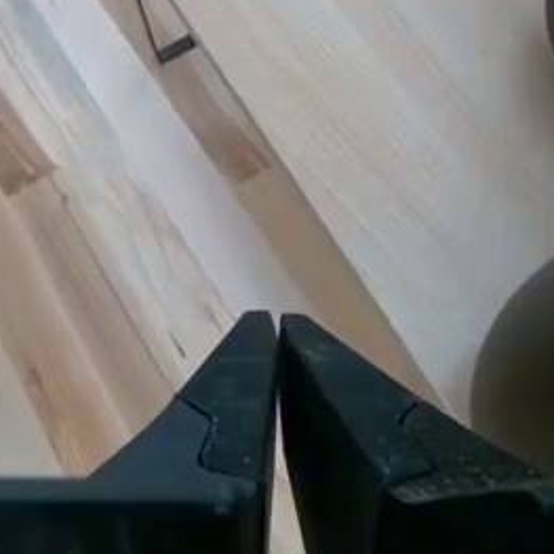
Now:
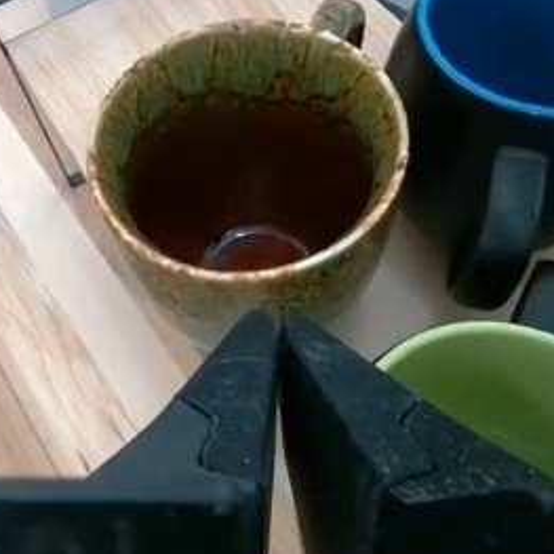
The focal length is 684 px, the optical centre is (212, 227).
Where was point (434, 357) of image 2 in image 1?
out of view
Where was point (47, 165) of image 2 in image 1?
[134, 38]
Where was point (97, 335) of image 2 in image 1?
[190, 219]
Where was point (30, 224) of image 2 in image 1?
[116, 101]
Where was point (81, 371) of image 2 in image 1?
[173, 255]
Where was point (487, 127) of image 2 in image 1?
out of view
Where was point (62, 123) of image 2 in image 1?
out of view
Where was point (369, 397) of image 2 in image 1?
on the gripper
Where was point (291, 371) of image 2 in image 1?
on the gripper
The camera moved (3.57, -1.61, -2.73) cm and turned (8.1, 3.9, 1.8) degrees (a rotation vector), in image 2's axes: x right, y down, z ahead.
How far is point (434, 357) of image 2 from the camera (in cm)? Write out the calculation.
Match in image 1: out of view, so can't triangulate
Depth ≈ 18.7 cm
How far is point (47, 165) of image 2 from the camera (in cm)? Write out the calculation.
Match in image 1: (134, 38)
Lens distortion: small
Corrected for the turn = (134, 38) rotated by (-8.1, -3.9, -1.8) degrees = (85, 141)
Disparity in x = 85 - 47 = 38 px
Pixels from centre = 85 - 212 = -127 px
Depth = (focal length · move right - pixels from centre · move ahead) / disparity = (684 · 3.57 - (-127) · (-2.73)) / 38 = (2441.88 - 346.71) / 38 = 2095.17 / 38 = 55.1 cm
